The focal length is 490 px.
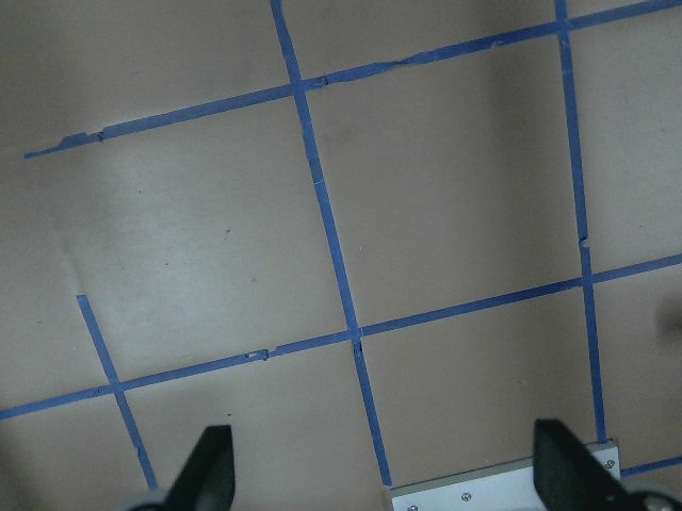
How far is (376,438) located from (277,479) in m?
0.117

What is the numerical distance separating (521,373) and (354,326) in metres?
0.185

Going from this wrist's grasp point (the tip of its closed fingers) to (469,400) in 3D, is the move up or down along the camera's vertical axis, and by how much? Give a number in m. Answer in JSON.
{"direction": "down", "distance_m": 0.098}

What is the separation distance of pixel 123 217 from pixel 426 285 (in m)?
0.293

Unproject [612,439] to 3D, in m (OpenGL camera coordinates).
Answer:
(0.293, -0.208, -0.543)

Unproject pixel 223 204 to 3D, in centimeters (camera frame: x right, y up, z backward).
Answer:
(-11.4, 4.3, -45.4)

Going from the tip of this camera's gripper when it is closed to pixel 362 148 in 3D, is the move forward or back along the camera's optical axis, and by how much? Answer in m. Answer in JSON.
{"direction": "forward", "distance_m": 0.288}

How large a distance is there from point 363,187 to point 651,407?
15.72 inches

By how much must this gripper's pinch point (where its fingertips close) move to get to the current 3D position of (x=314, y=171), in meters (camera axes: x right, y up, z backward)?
(-0.040, 0.133, -0.291)

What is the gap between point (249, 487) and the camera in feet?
1.754

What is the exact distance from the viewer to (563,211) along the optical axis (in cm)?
47.3

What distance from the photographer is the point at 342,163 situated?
17.71 inches

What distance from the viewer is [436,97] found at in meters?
0.439

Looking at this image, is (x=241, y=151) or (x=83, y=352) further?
(x=83, y=352)

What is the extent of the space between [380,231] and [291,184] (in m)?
0.095

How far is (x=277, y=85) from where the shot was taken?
1.409ft

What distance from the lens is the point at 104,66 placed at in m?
0.418

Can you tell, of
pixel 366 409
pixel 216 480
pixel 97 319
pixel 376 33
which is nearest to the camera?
pixel 216 480

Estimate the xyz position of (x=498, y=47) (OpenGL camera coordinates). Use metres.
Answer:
(0.132, 0.180, -0.431)

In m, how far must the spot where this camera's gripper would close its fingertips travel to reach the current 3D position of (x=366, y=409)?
0.373

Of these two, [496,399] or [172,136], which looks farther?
[496,399]

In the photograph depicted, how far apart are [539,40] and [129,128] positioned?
0.368 m

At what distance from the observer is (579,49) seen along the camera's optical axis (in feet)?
1.427

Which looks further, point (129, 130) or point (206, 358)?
point (206, 358)

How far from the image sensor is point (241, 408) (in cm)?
50.9

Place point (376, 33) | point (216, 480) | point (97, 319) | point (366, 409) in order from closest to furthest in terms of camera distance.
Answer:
point (216, 480) < point (376, 33) < point (97, 319) < point (366, 409)

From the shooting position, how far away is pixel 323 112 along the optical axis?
0.437m
